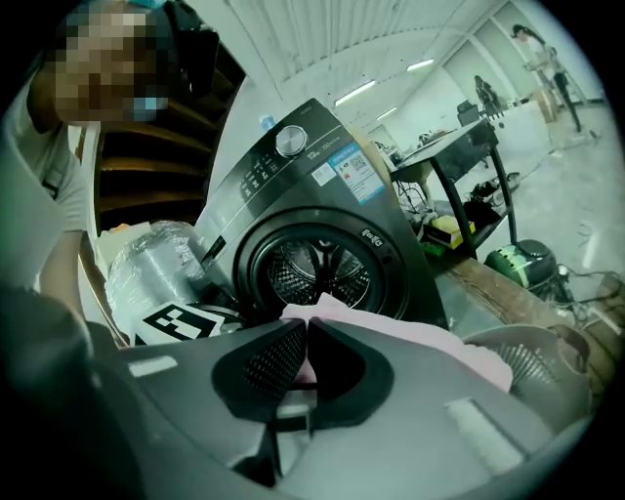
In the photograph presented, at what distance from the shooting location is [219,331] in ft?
0.38

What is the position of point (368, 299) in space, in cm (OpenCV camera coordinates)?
(15.9, 14.9, 37.9)

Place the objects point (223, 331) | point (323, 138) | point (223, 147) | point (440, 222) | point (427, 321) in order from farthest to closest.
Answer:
point (223, 147)
point (440, 222)
point (427, 321)
point (323, 138)
point (223, 331)

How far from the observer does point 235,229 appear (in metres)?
0.34

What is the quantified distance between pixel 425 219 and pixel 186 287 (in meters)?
1.36

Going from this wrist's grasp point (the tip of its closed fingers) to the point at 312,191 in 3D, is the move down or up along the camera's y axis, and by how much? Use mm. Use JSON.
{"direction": "up", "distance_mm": 156}

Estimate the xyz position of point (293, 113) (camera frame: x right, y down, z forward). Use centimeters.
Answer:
(-3.5, -26.2, 23.7)

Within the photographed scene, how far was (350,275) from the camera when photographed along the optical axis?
817 mm

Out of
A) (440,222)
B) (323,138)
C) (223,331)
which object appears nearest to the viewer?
(223,331)

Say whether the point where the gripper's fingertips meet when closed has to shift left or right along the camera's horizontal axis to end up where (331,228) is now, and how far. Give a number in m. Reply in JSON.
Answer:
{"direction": "right", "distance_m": 0.050}

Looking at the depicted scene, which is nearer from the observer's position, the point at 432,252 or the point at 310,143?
the point at 310,143

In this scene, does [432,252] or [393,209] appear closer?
[393,209]

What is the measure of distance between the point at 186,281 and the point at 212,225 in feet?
1.05

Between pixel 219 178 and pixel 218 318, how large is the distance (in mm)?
1800

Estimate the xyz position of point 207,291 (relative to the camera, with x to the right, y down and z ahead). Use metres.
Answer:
(-0.437, 0.196, 0.537)

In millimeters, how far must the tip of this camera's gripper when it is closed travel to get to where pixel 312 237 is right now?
232

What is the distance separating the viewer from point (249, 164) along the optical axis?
278 millimetres

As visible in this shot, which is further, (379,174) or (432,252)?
(432,252)

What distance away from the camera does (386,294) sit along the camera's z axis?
34.4 centimetres

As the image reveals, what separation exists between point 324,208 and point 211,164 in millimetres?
1791

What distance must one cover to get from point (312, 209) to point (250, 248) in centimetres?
18.6

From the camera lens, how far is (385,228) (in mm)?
280

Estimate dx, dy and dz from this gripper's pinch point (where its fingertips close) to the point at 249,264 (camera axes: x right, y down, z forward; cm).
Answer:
(-15.8, -0.2, 27.3)

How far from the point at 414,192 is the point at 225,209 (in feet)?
4.25

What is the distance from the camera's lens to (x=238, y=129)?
1280 millimetres

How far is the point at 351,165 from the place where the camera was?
25.2 centimetres

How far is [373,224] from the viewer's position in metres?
0.28
